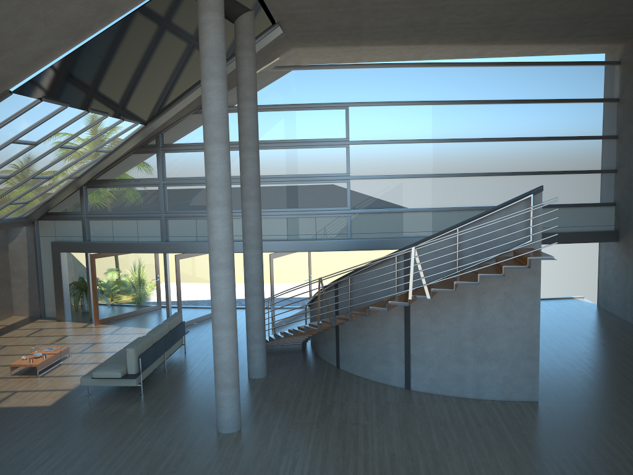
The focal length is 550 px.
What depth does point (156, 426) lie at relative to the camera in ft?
28.5

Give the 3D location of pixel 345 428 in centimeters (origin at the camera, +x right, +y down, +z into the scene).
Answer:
(45, 295, 845)

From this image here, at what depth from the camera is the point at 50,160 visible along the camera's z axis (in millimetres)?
11859

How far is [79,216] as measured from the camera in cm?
1531

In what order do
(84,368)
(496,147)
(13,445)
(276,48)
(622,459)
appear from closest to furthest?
(622,459) → (13,445) → (84,368) → (276,48) → (496,147)

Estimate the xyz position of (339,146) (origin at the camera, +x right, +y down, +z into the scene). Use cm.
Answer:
(60, -235, 1411)

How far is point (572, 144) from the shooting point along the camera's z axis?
14.5m

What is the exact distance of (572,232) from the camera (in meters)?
14.5

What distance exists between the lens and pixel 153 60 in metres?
9.80

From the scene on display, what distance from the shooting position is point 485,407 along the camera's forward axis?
9113 mm

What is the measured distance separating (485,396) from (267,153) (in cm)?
804

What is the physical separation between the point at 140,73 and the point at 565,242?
36.8 ft

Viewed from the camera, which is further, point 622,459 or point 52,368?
point 52,368

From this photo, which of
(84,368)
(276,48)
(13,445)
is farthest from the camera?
(276,48)

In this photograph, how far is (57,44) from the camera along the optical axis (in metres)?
7.63

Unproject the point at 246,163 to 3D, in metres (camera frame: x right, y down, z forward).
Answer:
(-1.31, -1.38, 10.27)

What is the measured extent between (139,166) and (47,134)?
173 inches

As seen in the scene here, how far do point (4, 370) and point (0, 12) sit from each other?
26.5 ft

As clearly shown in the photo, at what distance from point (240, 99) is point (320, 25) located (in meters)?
2.94

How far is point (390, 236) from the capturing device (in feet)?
47.2

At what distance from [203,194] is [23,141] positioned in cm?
512

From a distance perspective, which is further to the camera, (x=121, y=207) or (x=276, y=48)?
(x=121, y=207)

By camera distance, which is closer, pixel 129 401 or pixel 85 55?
pixel 85 55
